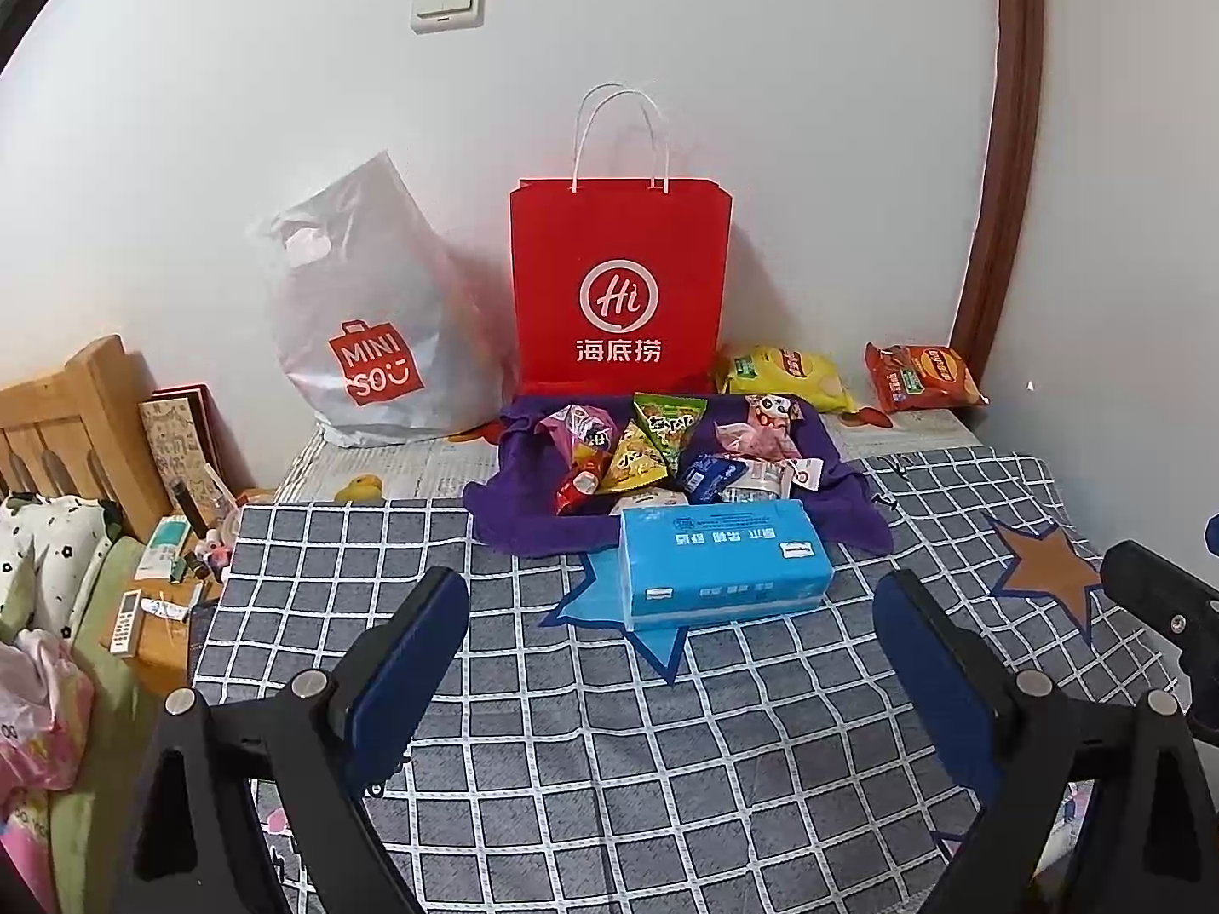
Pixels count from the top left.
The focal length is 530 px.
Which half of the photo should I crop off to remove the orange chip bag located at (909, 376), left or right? right
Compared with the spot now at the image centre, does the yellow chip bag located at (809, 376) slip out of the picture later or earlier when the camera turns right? later
